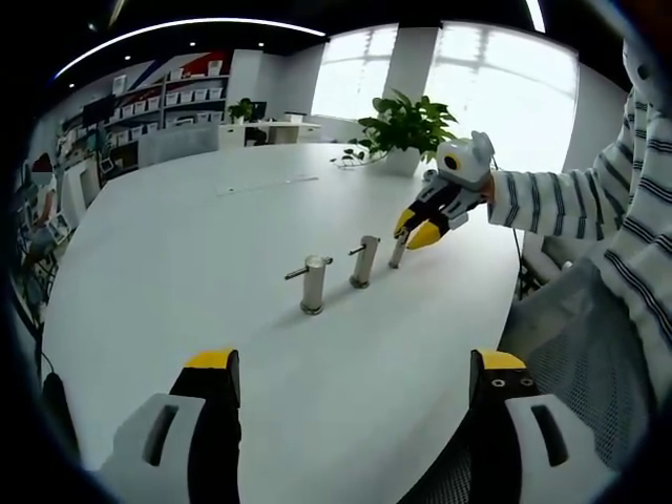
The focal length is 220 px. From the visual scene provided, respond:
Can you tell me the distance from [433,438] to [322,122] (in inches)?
167.42

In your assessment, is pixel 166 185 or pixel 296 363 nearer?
pixel 296 363

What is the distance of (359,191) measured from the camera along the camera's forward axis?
58.2 centimetres

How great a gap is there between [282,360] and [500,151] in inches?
101.10

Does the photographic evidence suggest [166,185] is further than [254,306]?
Yes

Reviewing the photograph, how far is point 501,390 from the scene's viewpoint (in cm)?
6.1

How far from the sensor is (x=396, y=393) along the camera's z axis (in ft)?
0.561

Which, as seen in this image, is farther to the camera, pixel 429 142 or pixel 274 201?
pixel 429 142

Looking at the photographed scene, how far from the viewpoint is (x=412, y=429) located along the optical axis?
0.464 feet

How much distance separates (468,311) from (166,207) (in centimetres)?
60.3

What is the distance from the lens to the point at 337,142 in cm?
339.2

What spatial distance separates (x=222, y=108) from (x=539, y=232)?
550.7cm

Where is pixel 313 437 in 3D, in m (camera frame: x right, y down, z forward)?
(-0.028, 0.140, 0.128)

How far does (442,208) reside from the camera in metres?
0.294

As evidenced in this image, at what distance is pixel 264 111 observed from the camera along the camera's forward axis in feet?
9.592

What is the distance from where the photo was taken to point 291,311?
0.229 metres

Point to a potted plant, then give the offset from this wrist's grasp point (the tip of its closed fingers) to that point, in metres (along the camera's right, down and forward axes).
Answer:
[405,127], offset (0.205, -0.540, 0.600)

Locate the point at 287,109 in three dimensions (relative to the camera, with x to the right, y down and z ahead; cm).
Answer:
(-140.4, -327.3, 405.1)
